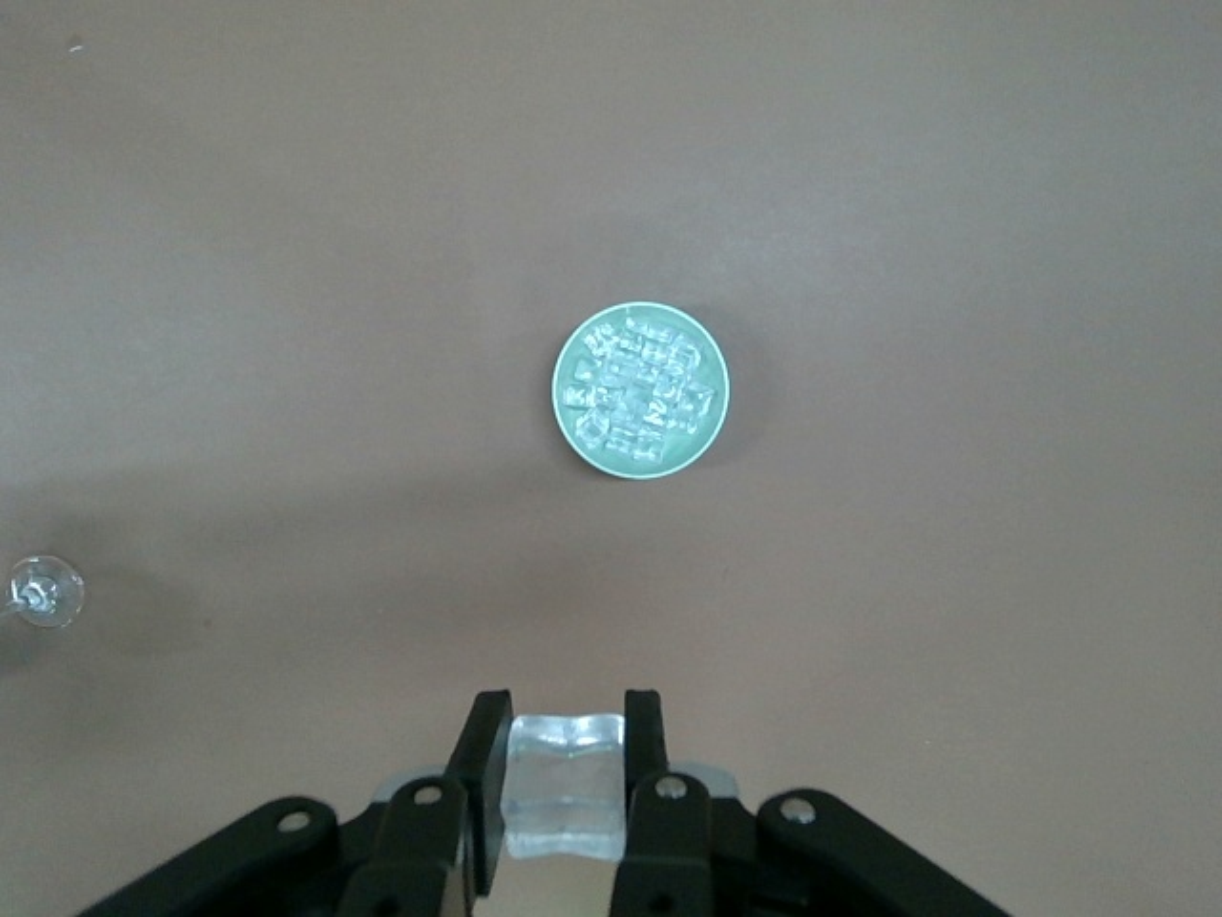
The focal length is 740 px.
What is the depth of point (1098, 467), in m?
0.615
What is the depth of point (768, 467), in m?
0.623
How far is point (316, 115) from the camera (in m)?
0.590
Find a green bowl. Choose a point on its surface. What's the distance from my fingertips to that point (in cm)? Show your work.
Where the fingertips would meet: pixel (566, 730), depth: about 16.4 cm
Green bowl: pixel (640, 392), depth: about 58.4 cm
Forward = object depth - fingertip depth = 58.4 - 16.4 = 42.0 cm
Right of the fingertips: about 3.1 cm
Down from the fingertips: about -11.4 cm
Total distance = sqrt(forward^2 + right^2 + down^2) = sqrt(42.0^2 + 3.1^2 + (-11.4)^2) = 43.6 cm
